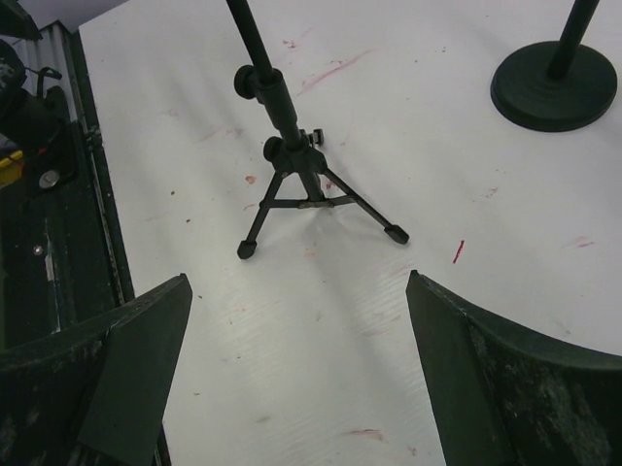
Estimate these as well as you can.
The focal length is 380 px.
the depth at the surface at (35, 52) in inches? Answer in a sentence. I'd say 25.2 inches.
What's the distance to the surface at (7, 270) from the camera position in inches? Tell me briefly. Somewhere near 17.2 inches.
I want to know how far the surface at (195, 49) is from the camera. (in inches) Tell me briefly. About 21.5 inches from the camera.
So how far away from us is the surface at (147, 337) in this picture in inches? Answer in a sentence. It's about 4.3 inches away.
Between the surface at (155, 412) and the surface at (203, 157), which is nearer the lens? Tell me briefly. The surface at (155, 412).
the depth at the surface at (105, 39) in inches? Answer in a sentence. It's 24.2 inches away.
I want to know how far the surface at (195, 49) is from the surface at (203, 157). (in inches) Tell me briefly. roughly 8.0 inches
